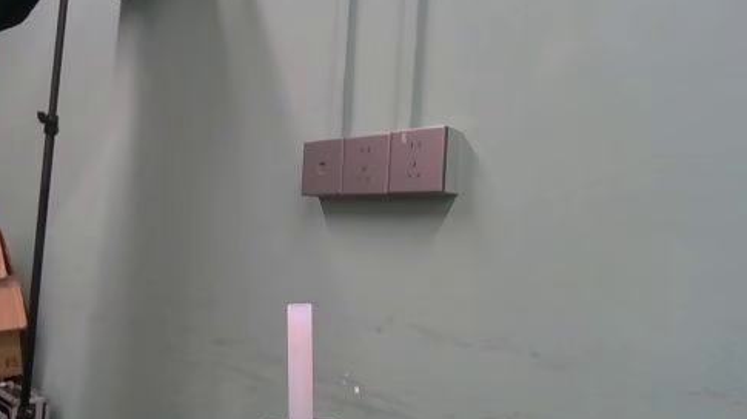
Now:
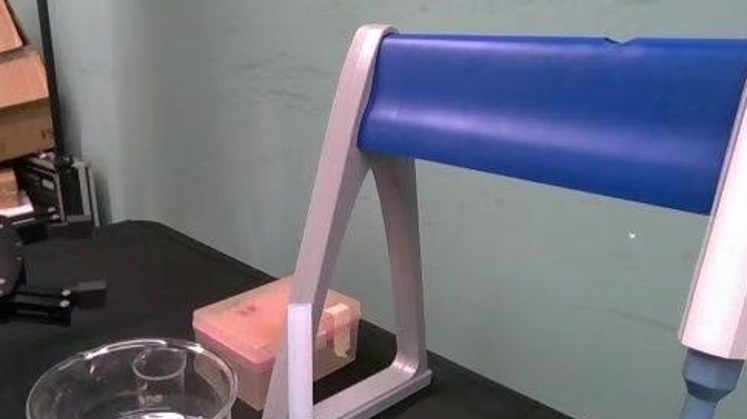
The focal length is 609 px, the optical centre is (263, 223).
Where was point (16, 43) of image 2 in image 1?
[0, 274]
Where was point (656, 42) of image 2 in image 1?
out of view
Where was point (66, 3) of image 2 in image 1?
[56, 245]
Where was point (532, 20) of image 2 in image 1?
[470, 361]
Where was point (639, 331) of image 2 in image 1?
out of view
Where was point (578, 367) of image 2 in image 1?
out of view
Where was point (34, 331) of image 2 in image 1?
out of view
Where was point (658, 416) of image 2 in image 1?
out of view
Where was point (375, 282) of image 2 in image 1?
out of view
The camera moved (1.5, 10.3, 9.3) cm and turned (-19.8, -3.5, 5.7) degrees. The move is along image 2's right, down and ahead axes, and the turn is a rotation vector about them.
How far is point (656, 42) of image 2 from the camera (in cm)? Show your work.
Same point in image 1: out of view, so can't triangulate
Estimated depth ~ 25.0 cm
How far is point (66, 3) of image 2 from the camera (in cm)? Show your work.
Same point in image 1: (56, 245)
Lens distortion: small
With the camera's turn undone = (56, 245) rotated by (19.8, 3.5, -5.7) degrees = (82, 50)
Shift in y = 50 - 3 = 47 px
Pixels from centre = 50 - 223 = -173 px
Depth = (focal length * move down - pixels from centre * move ahead) / shift = (609 * 10.3 - (-173) * 9.3) / 47 = (6272.7 - (-1608.9)) / 47 = 7881.6 / 47 = 167.7 cm
